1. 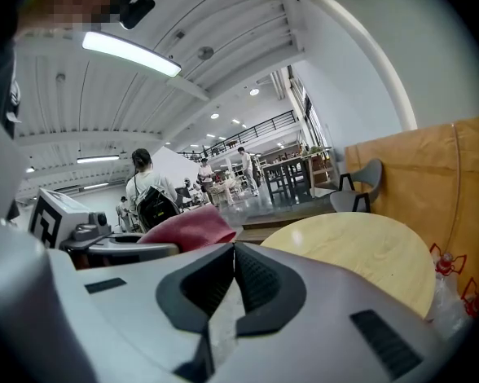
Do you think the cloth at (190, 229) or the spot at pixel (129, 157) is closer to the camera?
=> The cloth at (190, 229)
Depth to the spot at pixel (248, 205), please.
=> Approximately 3.27 meters
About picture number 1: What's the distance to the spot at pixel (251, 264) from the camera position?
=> Approximately 0.09 meters
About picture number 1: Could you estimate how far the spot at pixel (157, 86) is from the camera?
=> Approximately 1.37 meters
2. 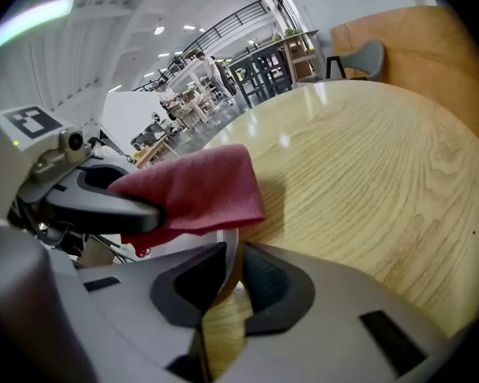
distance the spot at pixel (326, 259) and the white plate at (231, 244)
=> Approximately 0.09 meters
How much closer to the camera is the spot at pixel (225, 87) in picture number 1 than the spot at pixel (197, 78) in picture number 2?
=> 1.16 meters
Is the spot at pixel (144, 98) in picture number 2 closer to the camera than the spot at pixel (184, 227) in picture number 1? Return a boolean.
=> False
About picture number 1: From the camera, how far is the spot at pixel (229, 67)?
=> Approximately 1.54 meters
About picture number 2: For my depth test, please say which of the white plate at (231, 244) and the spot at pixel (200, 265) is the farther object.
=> The white plate at (231, 244)
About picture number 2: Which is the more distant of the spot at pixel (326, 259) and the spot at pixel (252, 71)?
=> The spot at pixel (252, 71)
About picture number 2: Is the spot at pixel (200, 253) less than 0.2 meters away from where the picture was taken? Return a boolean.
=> True
